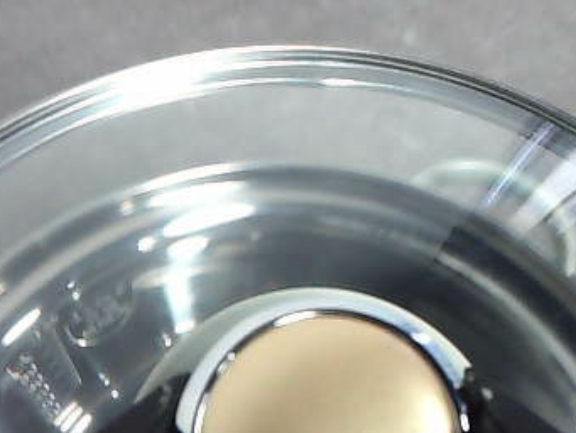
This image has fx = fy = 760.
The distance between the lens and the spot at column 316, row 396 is 4.2 inches.
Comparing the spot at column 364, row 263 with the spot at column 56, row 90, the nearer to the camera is the spot at column 364, row 263.
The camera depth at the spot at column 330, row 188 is 7.5 inches.
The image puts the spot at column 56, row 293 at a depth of 7.2 inches.
